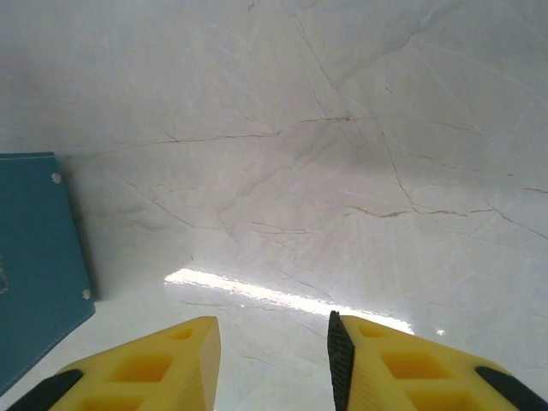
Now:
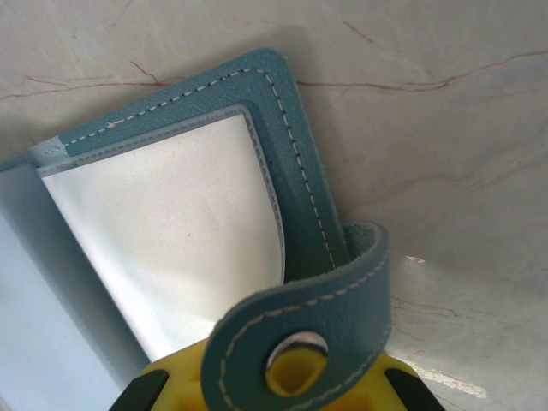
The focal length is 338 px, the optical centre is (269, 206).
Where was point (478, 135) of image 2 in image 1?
[293, 150]
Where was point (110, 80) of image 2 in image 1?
[156, 141]
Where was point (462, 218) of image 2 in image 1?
[296, 184]
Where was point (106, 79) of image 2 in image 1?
[155, 140]
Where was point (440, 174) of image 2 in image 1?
[284, 166]
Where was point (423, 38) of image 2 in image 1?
[268, 119]
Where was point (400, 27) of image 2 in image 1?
[260, 116]
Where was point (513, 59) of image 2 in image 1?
[296, 124]
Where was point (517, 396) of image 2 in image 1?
[343, 276]
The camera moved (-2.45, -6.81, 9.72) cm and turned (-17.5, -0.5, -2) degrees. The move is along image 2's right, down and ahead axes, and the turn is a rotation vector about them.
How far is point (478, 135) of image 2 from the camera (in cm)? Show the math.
Same point in image 1: (293, 150)
Lens distortion: small
With the camera's turn undone = (293, 150) rotated by (17.5, 0.5, 2) degrees = (303, 35)
Shift in x = 303 − 478 = -175 px
Pixels from centre = 303 − 269 = 34 px
Depth = (focal length × move right − pixels from centre × move ahead) ÷ shift = (338 × (-2.45) − 34 × 9.72) ÷ (-175) = (-828.1 − 330.48) ÷ (-175) = -1158.58 ÷ (-175) = 6.6 cm
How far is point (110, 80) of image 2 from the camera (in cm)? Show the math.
Same point in image 1: (156, 141)
Lens distortion: small
With the camera's turn undone = (156, 141) rotated by (17.5, 0.5, 2) degrees = (151, 19)
Shift in y = 19 − 80 = -61 px
Pixels from centre = 19 − 206 = -187 px
Depth = (focal length × move down − pixels from centre × move ahead) ÷ shift = (338 × (-6.81) − (-187) × 9.72) ÷ (-61) = (-2301.78 − (-1817.64)) ÷ (-61) = -484.14 ÷ (-61) = 7.9 cm
